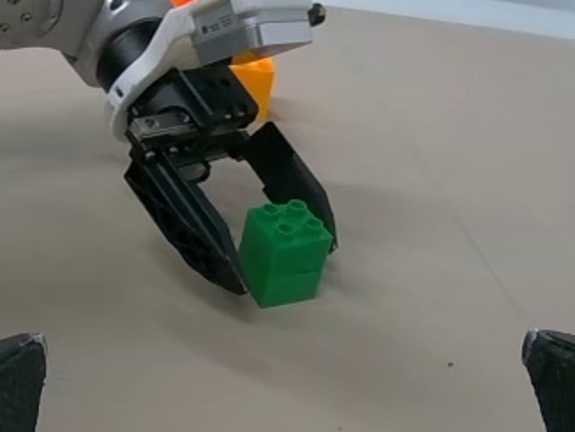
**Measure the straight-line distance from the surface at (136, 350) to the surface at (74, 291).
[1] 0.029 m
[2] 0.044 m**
2

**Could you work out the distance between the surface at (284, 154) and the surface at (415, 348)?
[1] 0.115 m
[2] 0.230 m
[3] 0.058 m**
1

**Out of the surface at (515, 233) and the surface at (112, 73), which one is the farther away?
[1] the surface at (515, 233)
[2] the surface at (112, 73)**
1

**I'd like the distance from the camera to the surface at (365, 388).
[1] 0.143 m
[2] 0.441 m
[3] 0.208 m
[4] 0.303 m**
4

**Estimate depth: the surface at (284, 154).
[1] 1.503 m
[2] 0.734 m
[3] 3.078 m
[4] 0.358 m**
4

